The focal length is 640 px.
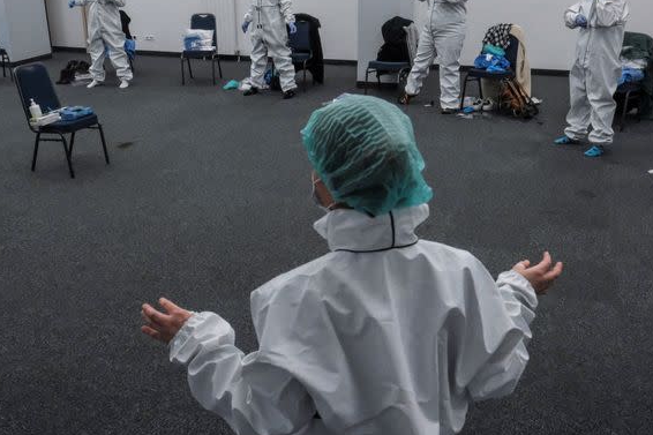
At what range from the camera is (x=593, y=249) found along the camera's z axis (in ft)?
11.2

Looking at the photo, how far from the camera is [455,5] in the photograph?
6030 mm

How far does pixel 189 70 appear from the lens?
25.0 feet

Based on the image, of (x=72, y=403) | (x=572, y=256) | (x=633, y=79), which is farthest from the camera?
(x=633, y=79)

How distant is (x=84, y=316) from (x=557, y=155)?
146 inches

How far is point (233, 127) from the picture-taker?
574 cm

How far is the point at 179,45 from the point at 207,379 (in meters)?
8.45

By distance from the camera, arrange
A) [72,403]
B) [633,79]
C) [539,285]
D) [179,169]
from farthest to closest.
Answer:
1. [633,79]
2. [179,169]
3. [72,403]
4. [539,285]

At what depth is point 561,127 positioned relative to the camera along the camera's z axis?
573 cm

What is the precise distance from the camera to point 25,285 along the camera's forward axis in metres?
3.05

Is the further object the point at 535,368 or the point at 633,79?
the point at 633,79

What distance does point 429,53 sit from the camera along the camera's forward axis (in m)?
6.33

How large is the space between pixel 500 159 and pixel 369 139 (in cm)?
413

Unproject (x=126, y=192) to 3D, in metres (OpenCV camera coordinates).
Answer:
(-1.31, -0.17, 4.21)

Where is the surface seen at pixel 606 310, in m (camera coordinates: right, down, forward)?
(1.22, 0.41, 2.82)

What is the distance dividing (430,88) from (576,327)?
4.84m

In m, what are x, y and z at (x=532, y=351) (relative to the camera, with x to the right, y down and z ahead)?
(0.81, 0.52, 2.54)

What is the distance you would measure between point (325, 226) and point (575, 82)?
454 centimetres

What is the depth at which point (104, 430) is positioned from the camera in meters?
2.13

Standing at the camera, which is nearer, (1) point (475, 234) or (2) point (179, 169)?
(1) point (475, 234)

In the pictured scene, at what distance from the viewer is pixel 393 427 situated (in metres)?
0.95

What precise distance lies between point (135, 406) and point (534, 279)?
1.53 meters
